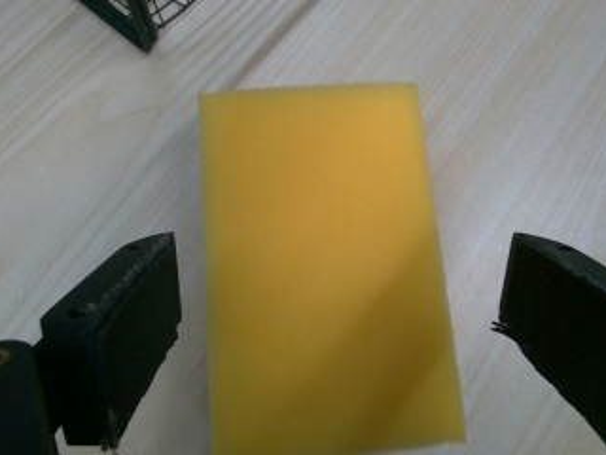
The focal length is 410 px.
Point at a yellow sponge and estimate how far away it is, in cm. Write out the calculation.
Position in the image: (334, 374)
Edges: (207, 274), (440, 265)
Size in the image = √((440 − 207)² + (274 − 265)²) = 233 px
Real size ≈ 6.7 cm
Depth = focal length × real size ÷ size in the image = 410 × 6.7 ÷ 233 = 11.8 cm
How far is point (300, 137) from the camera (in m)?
0.123
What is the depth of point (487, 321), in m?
0.147
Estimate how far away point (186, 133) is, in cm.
15.4
